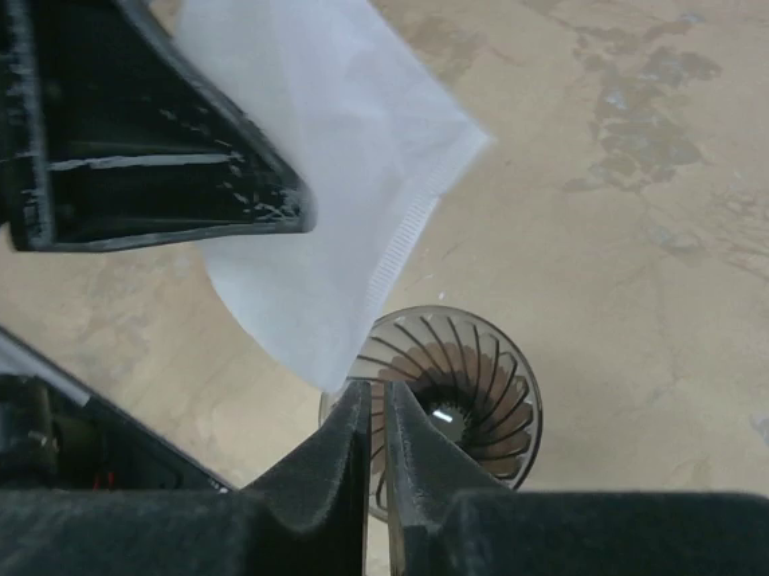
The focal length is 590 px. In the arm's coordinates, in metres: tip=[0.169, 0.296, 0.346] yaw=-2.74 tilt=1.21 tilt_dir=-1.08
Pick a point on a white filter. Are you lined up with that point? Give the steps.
White filter: pixel (377, 137)
Spot straight below the gripper: (484, 473)
Offset right in the picture: about -0.002 m
Offset up in the picture: about 0.080 m
Picture right, in the arm's axes = (cos(yaw), sin(yaw)) = (cos(-2.74), sin(-2.74)) = (-0.920, -0.391)
Picture up, in the arm's axes = (-sin(yaw), cos(yaw)) = (0.391, -0.920)
Move = offset right * picture right + offset up * picture up = -0.002 * (-0.920, -0.391) + 0.080 * (0.391, -0.920) = (0.033, -0.073) m
New position = tip + move = (0.169, 0.296) + (0.033, -0.073) = (0.202, 0.223) m
Length of the move = sqrt(0.033^2 + (-0.073)^2) = 0.080 m
Lined up (within 0.02 m)? 0.080 >= 0.02, so no
